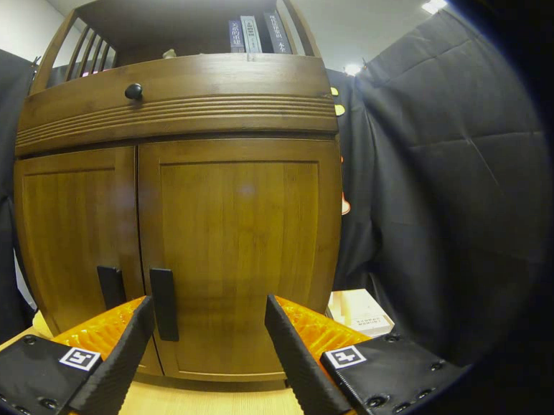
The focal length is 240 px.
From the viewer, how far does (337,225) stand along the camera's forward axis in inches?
11.87

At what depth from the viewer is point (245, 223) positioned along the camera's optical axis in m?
0.29

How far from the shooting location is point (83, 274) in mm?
261

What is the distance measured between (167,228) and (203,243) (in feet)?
0.17

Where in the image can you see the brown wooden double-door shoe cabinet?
[179, 226]

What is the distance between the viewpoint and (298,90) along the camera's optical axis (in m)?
0.29

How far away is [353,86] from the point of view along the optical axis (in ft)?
3.48

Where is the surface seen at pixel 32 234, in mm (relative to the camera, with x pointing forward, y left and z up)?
(229, 421, -60)

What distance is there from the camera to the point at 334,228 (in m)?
0.30

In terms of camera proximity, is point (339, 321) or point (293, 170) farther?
point (339, 321)

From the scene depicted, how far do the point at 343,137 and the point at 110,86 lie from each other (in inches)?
40.14

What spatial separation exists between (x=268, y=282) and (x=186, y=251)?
0.12 m

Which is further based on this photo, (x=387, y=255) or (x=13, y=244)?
(x=387, y=255)

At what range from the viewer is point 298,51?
0.35 meters

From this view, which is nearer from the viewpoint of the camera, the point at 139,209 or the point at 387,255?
the point at 139,209

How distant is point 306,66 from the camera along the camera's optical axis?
288mm

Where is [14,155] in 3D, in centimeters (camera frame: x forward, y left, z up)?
(20.1, 47.5, 11.7)

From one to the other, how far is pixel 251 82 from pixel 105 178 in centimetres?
26.0

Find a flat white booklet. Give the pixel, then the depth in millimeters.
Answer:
(358, 312), 594 millimeters
